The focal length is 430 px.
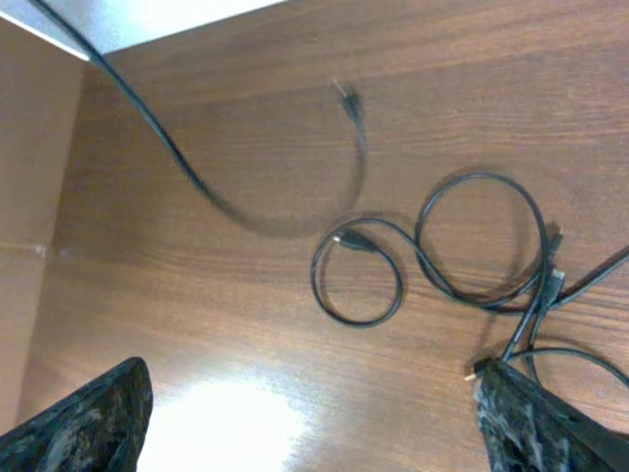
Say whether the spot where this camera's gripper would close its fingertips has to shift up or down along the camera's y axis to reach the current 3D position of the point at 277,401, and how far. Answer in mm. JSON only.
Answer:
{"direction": "down", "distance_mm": 175}

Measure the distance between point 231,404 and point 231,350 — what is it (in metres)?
0.070

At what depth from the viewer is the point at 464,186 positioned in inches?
18.12

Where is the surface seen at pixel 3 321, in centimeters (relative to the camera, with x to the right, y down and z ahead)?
(-60.0, 16.5, 81.0)

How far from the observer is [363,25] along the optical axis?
1.841ft

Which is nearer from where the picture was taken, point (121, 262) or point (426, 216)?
point (426, 216)

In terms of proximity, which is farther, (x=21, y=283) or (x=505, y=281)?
(x=21, y=283)

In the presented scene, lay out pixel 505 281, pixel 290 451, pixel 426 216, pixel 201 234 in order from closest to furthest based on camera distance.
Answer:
pixel 505 281 → pixel 426 216 → pixel 290 451 → pixel 201 234

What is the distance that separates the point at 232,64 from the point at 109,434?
685 mm

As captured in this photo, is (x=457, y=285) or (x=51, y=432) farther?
(x=457, y=285)

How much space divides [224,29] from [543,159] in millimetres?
541

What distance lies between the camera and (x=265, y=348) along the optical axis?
1.832 feet

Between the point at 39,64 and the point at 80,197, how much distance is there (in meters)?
0.273

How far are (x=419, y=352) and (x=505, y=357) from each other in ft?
0.280

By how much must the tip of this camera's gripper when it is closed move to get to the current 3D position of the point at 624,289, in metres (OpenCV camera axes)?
(0.275, 0.012, 0.278)

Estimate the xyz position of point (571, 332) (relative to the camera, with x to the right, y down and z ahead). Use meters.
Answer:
(0.236, 0.088, 0.388)

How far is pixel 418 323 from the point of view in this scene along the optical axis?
46.1 cm

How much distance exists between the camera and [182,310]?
2.118 feet

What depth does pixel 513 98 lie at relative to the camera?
1.473 feet

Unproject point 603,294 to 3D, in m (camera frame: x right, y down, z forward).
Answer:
(0.260, 0.053, 0.381)

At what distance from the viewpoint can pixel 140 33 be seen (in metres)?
0.794

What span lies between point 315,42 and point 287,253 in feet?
0.988

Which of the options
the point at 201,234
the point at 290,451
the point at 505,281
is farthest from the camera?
the point at 201,234

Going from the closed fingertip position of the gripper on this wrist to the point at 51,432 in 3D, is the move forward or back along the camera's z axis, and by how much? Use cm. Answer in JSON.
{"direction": "back", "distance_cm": 3.3}

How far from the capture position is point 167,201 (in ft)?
2.316

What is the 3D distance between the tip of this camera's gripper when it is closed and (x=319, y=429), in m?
0.450

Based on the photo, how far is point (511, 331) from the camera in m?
0.414
